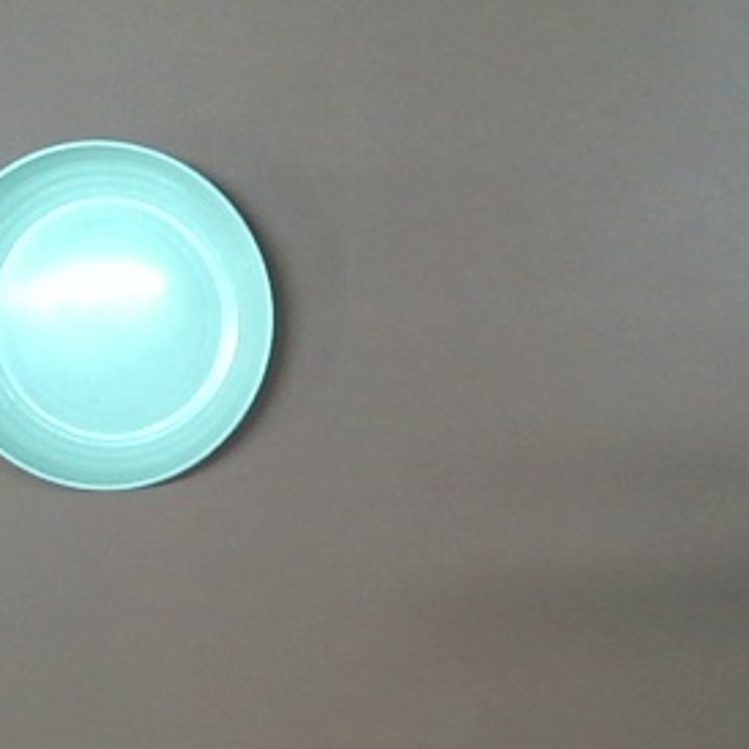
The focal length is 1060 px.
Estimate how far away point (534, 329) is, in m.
0.63
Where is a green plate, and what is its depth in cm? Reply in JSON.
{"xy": [99, 277], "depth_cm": 62.7}
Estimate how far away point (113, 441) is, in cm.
63.7
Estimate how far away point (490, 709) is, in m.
0.66
